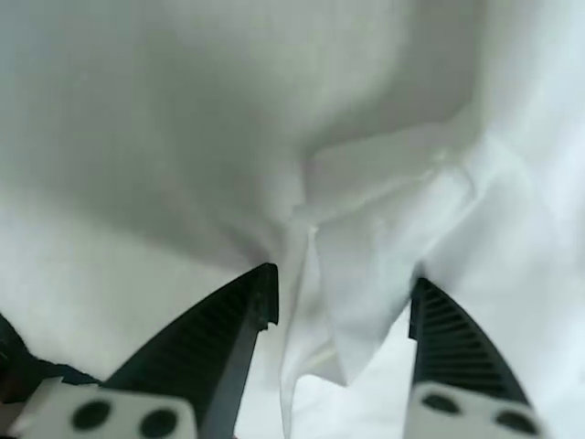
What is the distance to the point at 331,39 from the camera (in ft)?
0.28

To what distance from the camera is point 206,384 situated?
8.4cm

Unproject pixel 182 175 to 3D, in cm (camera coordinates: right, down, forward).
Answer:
(-3.1, -1.2, 10.7)

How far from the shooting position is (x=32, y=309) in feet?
0.47

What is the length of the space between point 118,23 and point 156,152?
0.03 m

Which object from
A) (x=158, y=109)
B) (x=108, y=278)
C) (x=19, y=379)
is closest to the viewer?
(x=158, y=109)

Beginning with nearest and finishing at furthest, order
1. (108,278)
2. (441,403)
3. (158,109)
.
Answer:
(441,403) → (158,109) → (108,278)

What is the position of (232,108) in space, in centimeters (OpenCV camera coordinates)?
(-1.6, -2.6, 9.5)

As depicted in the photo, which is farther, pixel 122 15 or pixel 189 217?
pixel 189 217

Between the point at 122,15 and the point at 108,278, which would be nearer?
the point at 122,15

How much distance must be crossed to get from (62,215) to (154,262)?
28 millimetres

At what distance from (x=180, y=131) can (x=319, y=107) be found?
3.4cm

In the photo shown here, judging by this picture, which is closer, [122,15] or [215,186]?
[122,15]

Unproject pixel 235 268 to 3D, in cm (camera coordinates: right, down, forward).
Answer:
(-2.1, 1.5, 12.8)

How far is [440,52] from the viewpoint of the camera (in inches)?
3.39

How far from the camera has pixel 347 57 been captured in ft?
0.28

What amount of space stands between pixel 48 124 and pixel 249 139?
0.05m

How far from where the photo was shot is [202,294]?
5.19 inches

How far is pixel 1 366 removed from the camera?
167 mm

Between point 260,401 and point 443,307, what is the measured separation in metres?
0.10

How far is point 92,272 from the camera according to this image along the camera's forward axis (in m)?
0.13

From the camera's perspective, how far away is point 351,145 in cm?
10.4

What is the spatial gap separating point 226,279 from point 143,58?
0.07 m
